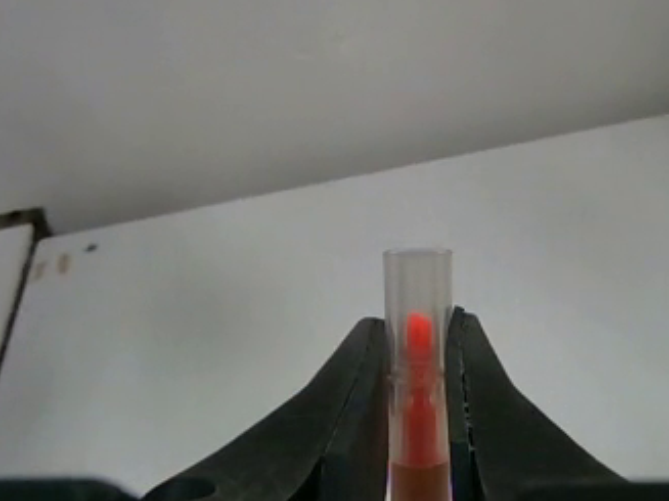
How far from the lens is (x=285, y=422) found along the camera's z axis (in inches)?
3.80

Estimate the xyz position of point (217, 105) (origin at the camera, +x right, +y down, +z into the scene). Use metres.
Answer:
(-0.099, -0.126, 0.719)

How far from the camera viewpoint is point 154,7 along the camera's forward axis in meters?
0.67

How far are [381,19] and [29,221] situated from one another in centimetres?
35.1

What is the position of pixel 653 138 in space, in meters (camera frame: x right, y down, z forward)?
(0.292, -0.103, 0.708)

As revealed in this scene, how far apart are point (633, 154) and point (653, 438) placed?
326 millimetres

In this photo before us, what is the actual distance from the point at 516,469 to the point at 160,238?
2.086 feet

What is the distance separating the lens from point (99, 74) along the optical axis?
693 mm

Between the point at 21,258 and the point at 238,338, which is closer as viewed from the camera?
the point at 238,338

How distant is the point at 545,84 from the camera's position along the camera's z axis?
0.74m

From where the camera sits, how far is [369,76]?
719 mm

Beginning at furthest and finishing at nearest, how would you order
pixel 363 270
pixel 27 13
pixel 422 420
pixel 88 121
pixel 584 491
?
pixel 88 121
pixel 27 13
pixel 363 270
pixel 422 420
pixel 584 491

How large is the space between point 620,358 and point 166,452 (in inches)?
11.14

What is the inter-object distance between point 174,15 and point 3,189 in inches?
8.59

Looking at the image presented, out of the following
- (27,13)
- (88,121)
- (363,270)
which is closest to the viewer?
(363,270)

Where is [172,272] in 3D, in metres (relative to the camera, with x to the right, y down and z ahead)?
(-0.123, 0.017, 0.651)

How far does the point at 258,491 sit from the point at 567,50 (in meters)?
0.72

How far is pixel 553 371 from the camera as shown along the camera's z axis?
49.7 cm

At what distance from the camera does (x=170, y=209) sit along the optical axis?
0.77m

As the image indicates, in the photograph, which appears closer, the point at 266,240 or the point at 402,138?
the point at 266,240

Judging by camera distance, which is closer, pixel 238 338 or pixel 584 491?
pixel 584 491

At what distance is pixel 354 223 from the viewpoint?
66.5cm

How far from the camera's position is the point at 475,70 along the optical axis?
72.6 cm
